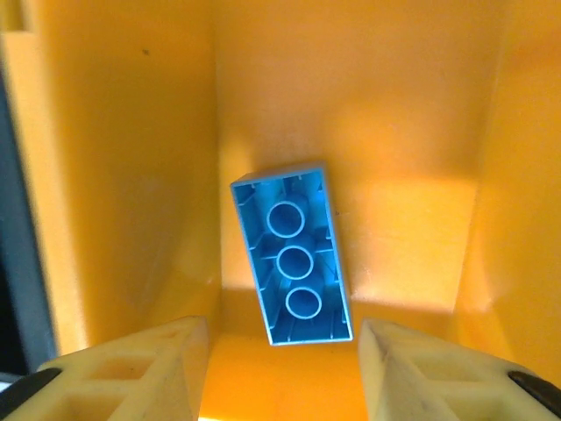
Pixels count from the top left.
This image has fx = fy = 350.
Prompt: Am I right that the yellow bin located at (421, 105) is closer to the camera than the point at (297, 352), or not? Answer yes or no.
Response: yes

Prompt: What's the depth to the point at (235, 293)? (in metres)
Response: 0.148 m

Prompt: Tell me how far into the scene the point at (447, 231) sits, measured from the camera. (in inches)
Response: 4.9 in

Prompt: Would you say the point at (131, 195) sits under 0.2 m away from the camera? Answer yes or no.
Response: yes

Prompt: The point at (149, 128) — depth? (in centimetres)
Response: 9.8 cm

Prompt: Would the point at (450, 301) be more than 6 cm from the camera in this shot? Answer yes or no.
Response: yes

